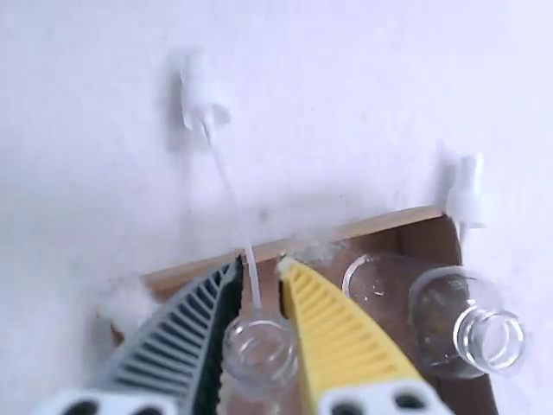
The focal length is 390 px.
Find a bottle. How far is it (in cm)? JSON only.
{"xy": [469, 337], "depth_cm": 12.7}
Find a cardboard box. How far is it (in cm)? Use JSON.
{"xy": [419, 233], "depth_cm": 19.6}
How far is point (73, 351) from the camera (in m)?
0.192
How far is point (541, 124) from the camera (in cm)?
24.2
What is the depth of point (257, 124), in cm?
21.5
